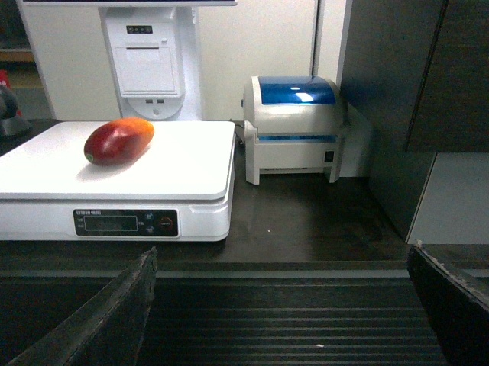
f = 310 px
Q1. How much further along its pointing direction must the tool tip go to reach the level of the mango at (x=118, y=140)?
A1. 11.9 in.

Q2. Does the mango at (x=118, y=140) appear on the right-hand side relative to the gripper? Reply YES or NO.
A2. NO.

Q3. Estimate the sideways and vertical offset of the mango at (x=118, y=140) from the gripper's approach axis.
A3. Left by 7.4 in, then down by 3.0 in.

